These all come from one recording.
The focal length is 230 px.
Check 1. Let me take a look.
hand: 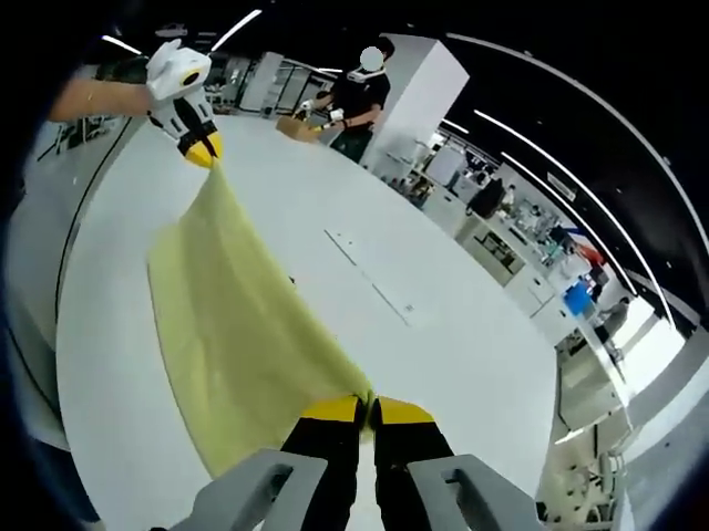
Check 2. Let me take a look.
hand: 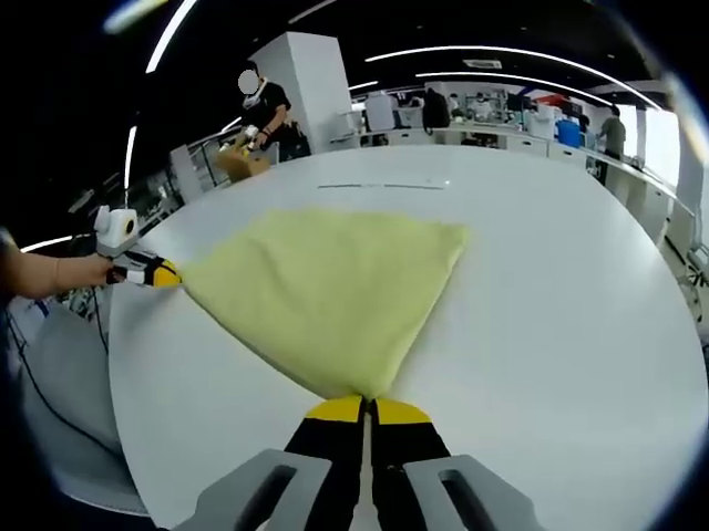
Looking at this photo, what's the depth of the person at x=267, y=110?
About 113.8 cm.
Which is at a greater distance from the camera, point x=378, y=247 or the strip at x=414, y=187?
The strip at x=414, y=187.
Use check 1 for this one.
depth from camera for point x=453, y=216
About 206.5 cm.
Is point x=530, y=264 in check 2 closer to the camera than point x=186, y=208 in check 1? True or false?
True.
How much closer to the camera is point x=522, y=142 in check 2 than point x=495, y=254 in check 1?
269.2 cm.
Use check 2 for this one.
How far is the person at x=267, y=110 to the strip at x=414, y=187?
About 144.8 cm.
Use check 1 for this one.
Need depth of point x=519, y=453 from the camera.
About 29.0 cm.
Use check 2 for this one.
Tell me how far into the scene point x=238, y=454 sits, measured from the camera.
About 10.4 cm.
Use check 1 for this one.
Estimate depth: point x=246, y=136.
About 83.6 cm.
